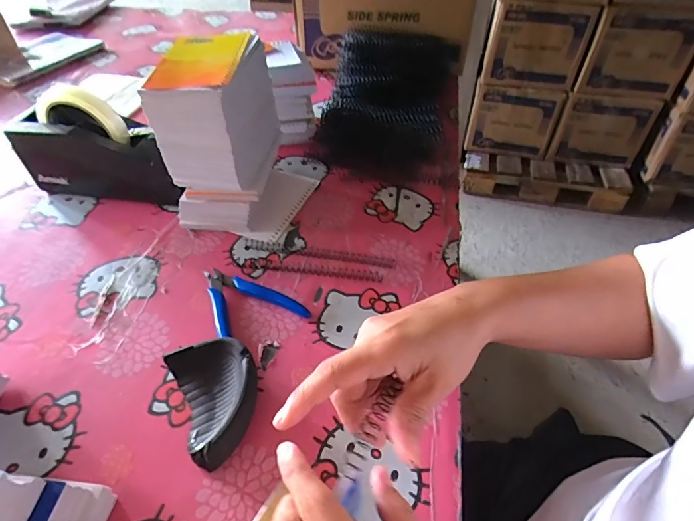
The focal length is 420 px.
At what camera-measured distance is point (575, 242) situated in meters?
1.60

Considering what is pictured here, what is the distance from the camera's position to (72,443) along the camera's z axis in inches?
12.96

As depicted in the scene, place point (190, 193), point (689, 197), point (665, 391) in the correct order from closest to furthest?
point (665, 391) < point (190, 193) < point (689, 197)

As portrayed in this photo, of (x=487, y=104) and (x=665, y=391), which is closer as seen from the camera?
(x=665, y=391)

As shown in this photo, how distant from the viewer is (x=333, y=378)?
23.2 centimetres

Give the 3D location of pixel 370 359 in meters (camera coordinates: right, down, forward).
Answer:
(0.014, 0.056, 0.236)

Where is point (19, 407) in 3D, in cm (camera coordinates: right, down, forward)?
(-27.4, 12.3, 34.8)

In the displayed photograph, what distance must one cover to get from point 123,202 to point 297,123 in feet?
0.83

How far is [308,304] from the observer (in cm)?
42.2

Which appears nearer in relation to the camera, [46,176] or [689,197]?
[46,176]

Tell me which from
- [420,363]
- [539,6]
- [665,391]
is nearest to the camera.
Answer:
[420,363]

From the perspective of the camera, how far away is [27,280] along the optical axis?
0.44 metres

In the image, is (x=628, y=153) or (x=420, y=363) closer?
(x=420, y=363)

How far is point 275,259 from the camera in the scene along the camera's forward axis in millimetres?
460

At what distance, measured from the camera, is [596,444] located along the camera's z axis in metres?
0.42

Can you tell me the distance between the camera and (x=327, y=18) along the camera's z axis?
0.73 metres

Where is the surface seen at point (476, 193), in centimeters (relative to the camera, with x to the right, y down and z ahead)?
(58.0, -30.2, 186.7)

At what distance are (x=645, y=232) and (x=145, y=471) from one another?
196.6 centimetres

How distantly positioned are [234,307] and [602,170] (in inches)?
72.42

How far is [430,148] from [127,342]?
0.44m

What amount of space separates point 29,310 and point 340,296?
312 millimetres

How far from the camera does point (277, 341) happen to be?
392 mm

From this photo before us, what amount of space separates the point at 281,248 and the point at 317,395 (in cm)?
25.8
